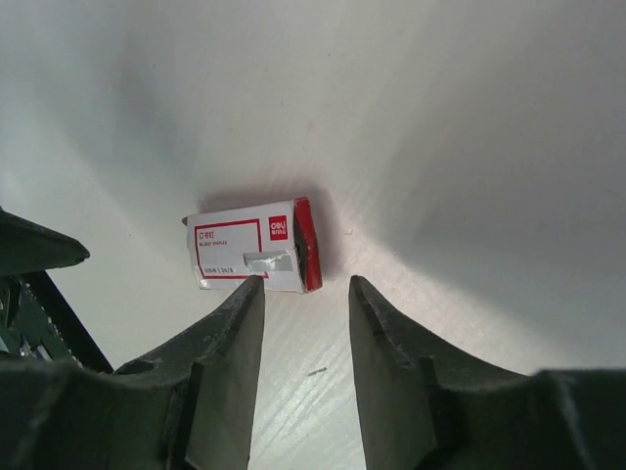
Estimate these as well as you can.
Q: Is the spot at (316, 151) set back farther from the camera than the spot at (191, 84)? Answer yes or no.
A: no
Q: Estimate the camera's range to the box at (249, 248). Use m. Answer in a sentence.
A: The box at (249, 248) sits about 0.185 m away.
Q: How far into the scene is the spot at (293, 328), counting from the camera? Use m. Tell me briefly.
A: Looks like 0.201 m.
Q: What depth does the camera see the spot at (230, 183) at? Use m. Tell me briefly.
A: Roughly 0.204 m.
Q: Guess how far the spot at (172, 25) is from the lens. Use m. Answer in a sentence.
A: I'd estimate 0.202 m.
Q: How far does the spot at (264, 449) lie from the point of view of this shot? Use m. Answer in a sentence.
A: I'd say 0.237 m.
